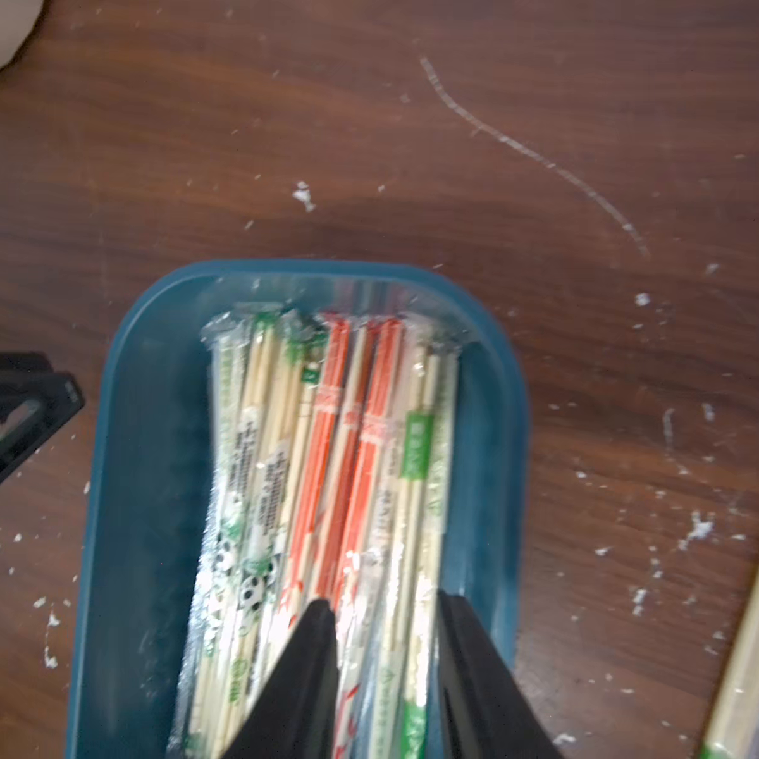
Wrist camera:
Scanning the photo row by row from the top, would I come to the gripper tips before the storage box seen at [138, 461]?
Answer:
No.
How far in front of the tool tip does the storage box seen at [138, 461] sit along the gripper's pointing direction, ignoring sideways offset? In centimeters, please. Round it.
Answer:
The storage box seen at [138, 461]: 10 cm.
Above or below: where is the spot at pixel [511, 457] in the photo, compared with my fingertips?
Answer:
The spot at pixel [511, 457] appears above the fingertips in the photo.
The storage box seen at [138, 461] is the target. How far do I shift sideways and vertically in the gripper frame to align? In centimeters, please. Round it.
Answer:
You'd move 11 cm to the left and 3 cm down.
